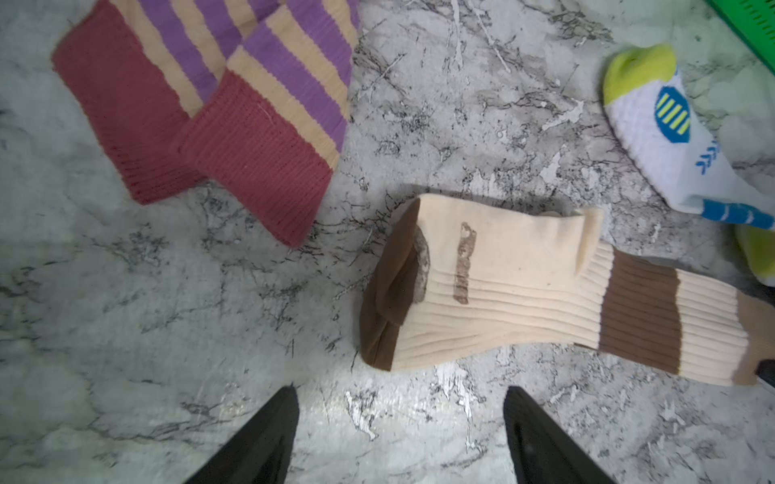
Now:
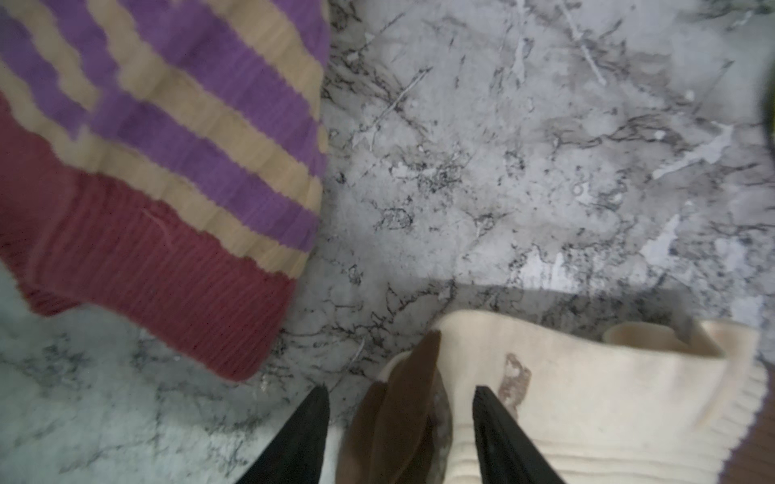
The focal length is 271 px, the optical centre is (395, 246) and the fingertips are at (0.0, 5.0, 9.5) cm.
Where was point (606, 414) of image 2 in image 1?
[521, 258]
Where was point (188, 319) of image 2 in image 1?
[266, 190]
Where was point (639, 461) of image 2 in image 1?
[546, 294]
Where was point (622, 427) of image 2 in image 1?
[532, 267]
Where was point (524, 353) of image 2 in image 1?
[472, 220]
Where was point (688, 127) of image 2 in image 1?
[558, 100]
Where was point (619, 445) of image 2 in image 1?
[532, 281]
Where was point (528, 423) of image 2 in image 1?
[477, 269]
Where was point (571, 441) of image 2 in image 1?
[503, 280]
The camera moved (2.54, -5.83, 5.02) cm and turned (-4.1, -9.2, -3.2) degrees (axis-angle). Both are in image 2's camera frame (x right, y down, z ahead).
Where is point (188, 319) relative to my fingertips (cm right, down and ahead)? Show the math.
Same point in image 1: (266, 190)
Lens distortion: small
Corrected for the turn = (266, 190) rotated by (4.1, 9.2, 3.2) degrees = (318, 168)
Disparity in y = 168 − 319 = -151 px
Pixels from centre = 168 − 246 = -78 px
Depth = (focal length × move down − pixels from centre × move ahead) ÷ disparity = (271 × (-5.83) − (-78) × 5.02) ÷ (-151) = (-1579.93 − (-391.56)) ÷ (-151) = -1188.37 ÷ (-151) = 7.9 cm
Right of the camera = (x − centre x) × depth ÷ focal length = (188 − 395) × 7.9 ÷ 271 = -6.0 cm
Down from the camera = (y − centre y) × depth ÷ focal length = (319 − 246) × 7.9 ÷ 271 = 2.1 cm
Offset = (right, down, depth) − fingertips = (-6.0, 2.1, 7.9) − (0.0, 5.0, 9.5) = (-6.0, -2.9, -1.6) cm
Would the fingertips close on that exact spot? no
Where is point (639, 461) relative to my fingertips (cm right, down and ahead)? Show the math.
Same point in image 1: (546, 294)
Lens distortion: small
Corrected for the turn = (546, 294) rotated by (4.1, 9.2, 3.2) degrees = (604, 289)
Disparity in y = 289 − 461 = -172 px
Pixels from centre = 289 − 246 = 43 px
Depth = (focal length × move down − pixels from centre × move ahead) ÷ disparity = (271 × (-5.83) − 43 × 5.02) ÷ (-172) = (-1579.93 − 215.86) ÷ (-172) = -1795.79 ÷ (-172) = 10.4 cm
Right of the camera ≈ 9.4 cm
Down from the camera ≈ 7.7 cm
Offset = (right, down, depth) − fingertips = (9.4, 7.7, 10.4) − (0.0, 5.0, 9.5) = (9.4, 2.7, 0.9) cm
Would the fingertips close on that exact spot? no
